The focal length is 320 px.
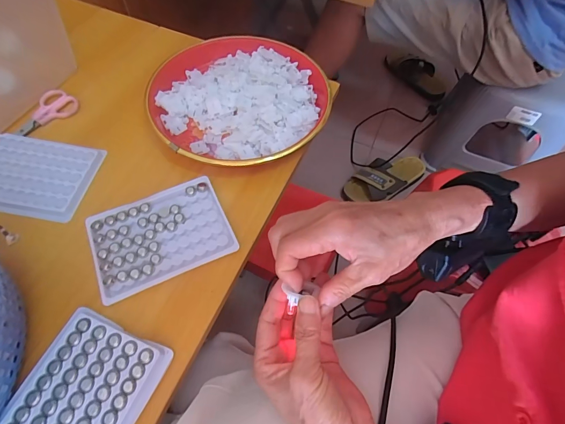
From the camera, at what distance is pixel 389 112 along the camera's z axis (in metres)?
1.057

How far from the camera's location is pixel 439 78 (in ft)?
3.714

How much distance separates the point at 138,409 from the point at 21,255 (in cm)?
19.3

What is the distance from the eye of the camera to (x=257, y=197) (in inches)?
14.14

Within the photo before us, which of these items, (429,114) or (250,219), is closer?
(250,219)

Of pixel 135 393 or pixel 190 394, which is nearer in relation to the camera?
pixel 135 393

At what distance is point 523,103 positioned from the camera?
0.754 meters

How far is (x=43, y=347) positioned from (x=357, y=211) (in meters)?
0.282

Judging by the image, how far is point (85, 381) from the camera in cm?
25.5

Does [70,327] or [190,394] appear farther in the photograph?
[190,394]

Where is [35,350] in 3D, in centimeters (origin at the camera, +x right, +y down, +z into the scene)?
(-20.6, 11.5, 27.1)

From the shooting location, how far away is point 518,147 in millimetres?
1065

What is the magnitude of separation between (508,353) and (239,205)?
0.906 ft

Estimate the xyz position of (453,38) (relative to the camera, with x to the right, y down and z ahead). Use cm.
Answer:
(36.2, -36.6, 68.6)

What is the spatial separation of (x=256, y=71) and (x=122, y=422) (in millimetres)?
391

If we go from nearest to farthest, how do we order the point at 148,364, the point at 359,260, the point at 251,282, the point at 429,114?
the point at 359,260
the point at 148,364
the point at 251,282
the point at 429,114

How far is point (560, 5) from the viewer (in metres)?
0.576

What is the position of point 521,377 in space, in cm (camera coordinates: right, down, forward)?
(18.6, 12.8, 25.3)

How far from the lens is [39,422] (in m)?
0.242

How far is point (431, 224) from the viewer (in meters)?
0.238

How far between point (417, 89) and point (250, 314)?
981mm

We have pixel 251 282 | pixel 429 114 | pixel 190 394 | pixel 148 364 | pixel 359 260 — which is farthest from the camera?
pixel 429 114

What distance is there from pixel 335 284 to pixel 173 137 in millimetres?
266
